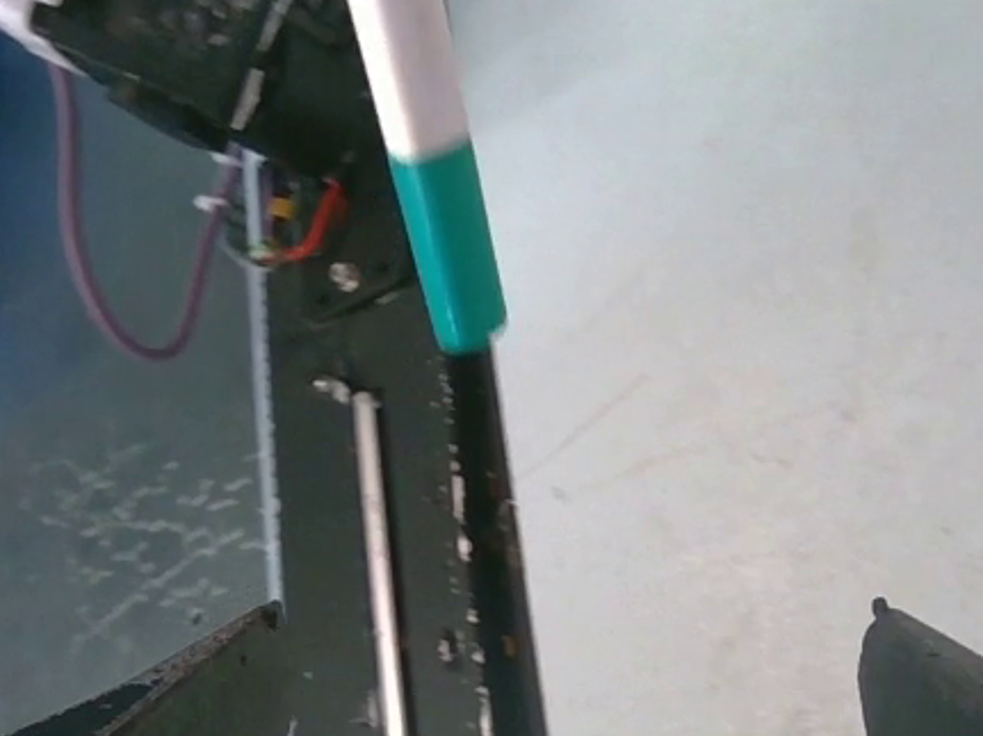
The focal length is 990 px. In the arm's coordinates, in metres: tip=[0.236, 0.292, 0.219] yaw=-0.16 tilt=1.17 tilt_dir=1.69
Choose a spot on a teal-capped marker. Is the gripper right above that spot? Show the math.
Teal-capped marker: at (445, 254)
Going straight down, the gripper lands at: (927, 666)
Error right in the picture ≈ -0.009 m
Error up in the picture ≈ 0.054 m
Picture right, in the arm's axes = (cos(yaw), sin(yaw)) = (cos(-0.16), sin(-0.16)) = (0.987, -0.159)
Picture up, in the arm's axes = (-sin(yaw), cos(yaw)) = (0.159, 0.987)
Move = error right × picture right + error up × picture up = -0.009 × (0.987, -0.159) + 0.054 × (0.159, 0.987) = (0.000, 0.055) m
New position = tip + move = (0.236, 0.292) + (0.000, 0.055) = (0.236, 0.347) m
Distance to move = √(0.000² + 0.055²) = 0.055 m
Lined up (within 0.02 m)? 0.055 ≥ 0.02, so no
